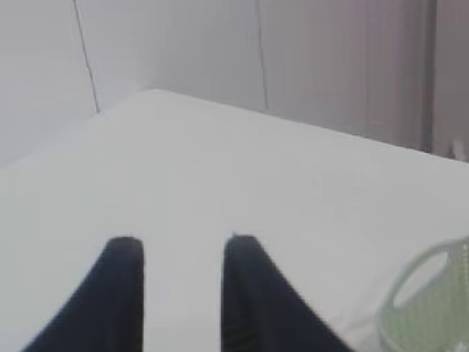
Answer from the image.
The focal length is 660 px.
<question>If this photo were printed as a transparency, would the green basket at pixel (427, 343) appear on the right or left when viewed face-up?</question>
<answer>right</answer>
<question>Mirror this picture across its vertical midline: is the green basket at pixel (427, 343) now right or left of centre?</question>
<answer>left</answer>
